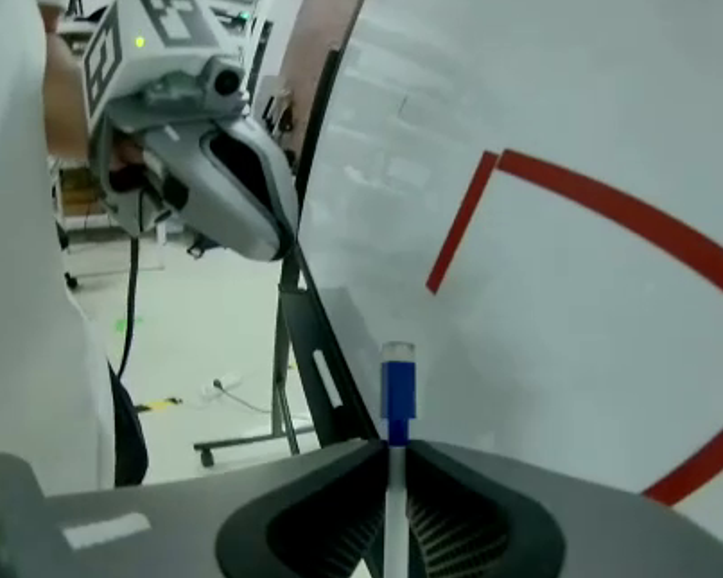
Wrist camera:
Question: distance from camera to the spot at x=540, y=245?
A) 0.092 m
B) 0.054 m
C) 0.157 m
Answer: A)

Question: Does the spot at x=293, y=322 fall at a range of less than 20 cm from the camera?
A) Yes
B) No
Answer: B)

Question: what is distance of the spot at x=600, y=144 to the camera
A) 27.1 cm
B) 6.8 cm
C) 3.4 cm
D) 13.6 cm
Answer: B)

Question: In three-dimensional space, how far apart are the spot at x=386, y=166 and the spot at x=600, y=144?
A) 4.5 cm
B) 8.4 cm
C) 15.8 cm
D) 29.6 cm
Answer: C)

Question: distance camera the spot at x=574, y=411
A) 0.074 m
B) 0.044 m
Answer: A)

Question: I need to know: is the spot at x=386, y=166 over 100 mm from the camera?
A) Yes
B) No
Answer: A)

